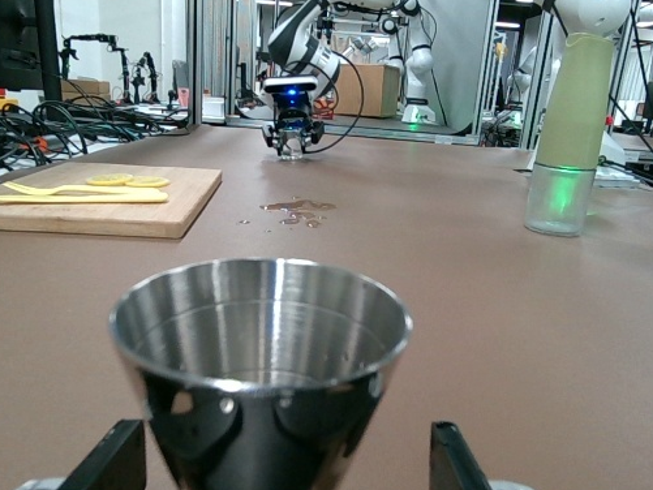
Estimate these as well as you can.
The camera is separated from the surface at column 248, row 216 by 23.5 in.
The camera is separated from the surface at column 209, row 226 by 21.5 in.
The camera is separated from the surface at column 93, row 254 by 17.0 in.
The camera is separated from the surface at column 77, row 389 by 9.7 in.
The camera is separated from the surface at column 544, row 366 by 12.0 in.
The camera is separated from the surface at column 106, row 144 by 45.8 in.
